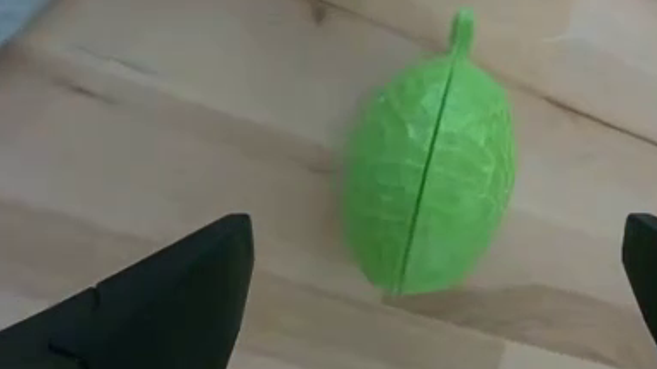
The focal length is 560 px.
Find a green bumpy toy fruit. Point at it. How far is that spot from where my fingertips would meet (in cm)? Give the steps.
Where the fingertips would meet: at (457, 238), depth ~ 10.9 cm
Green bumpy toy fruit: at (429, 179), depth ~ 14.3 cm
Forward = object depth - fingertip depth = 14.3 - 10.9 = 3.4 cm
Right of the fingertips ~ -0.4 cm
Down from the fingertips ~ -0.9 cm
Straight-line distance = sqrt(forward**2 + right**2 + down**2) = sqrt(3.4**2 + (-0.4)**2 + (-0.9)**2) = 3.5 cm
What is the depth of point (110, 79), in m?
0.171
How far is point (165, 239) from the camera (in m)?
0.172
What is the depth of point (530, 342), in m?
0.188
